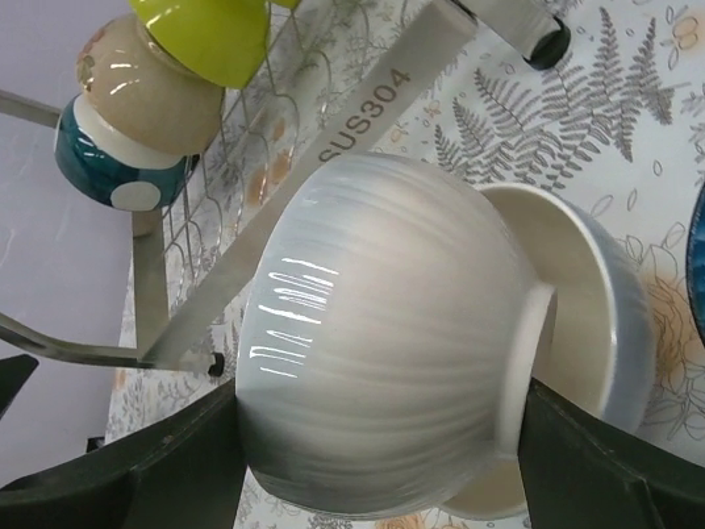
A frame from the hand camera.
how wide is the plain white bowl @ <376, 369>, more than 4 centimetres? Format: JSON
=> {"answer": true}
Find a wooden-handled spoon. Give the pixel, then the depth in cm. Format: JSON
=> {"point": null, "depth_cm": null}
